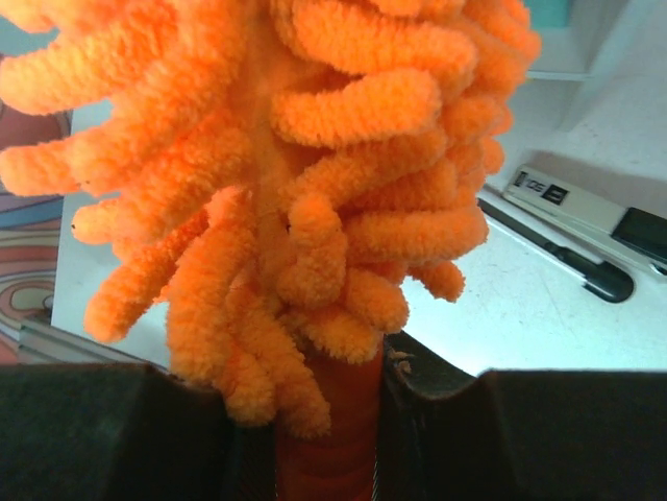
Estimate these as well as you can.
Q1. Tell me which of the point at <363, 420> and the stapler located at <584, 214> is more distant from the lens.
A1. stapler located at <584, 214>

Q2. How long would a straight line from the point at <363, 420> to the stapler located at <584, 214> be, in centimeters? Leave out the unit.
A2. 29.2

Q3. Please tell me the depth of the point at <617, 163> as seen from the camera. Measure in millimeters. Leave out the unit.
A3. 334

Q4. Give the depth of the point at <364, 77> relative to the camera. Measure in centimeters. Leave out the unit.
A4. 6.3

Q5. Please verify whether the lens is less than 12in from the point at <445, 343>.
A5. no

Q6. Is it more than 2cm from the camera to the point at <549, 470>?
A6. yes

